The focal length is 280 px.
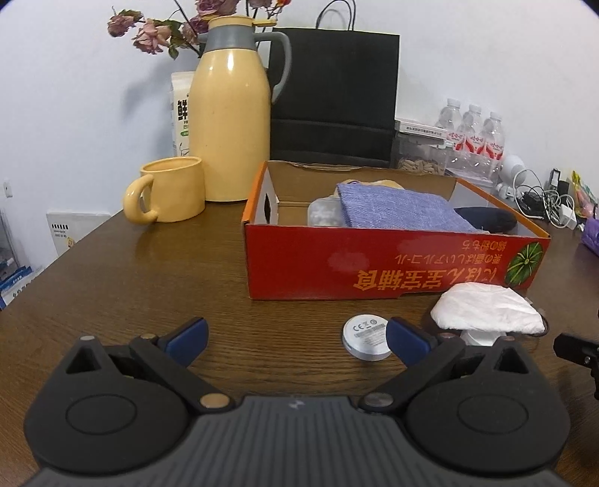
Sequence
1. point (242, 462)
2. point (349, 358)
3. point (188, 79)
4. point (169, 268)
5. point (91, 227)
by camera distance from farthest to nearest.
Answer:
point (91, 227) → point (188, 79) → point (169, 268) → point (349, 358) → point (242, 462)

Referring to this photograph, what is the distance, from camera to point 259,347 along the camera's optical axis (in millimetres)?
185

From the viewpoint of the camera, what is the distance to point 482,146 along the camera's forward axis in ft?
1.693

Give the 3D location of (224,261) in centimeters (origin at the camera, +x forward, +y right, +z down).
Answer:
(28.1, -7.5, 1.1)

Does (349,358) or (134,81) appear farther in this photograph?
(134,81)

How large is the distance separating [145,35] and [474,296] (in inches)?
23.24

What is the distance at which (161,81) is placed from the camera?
0.563 meters

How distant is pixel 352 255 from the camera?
0.678ft

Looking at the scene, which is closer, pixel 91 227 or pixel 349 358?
pixel 349 358

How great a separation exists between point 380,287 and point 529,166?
2.346 ft

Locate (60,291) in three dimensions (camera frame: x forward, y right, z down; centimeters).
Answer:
(21.2, -24.8, 4.3)

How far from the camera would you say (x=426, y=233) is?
0.199 m

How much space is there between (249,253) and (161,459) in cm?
17.0

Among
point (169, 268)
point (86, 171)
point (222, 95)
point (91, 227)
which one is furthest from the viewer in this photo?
point (91, 227)

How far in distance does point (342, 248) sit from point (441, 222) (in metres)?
0.140

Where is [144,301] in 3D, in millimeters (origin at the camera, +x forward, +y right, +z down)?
(218, -135, 45)

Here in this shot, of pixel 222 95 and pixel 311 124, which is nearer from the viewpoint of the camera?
pixel 222 95

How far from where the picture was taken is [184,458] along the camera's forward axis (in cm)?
3.9

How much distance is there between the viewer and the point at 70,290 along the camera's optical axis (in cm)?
21.7

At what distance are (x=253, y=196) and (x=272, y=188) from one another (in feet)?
0.495

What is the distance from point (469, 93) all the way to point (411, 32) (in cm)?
20.1

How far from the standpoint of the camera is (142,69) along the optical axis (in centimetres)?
54.4

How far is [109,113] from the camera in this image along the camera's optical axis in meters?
0.607
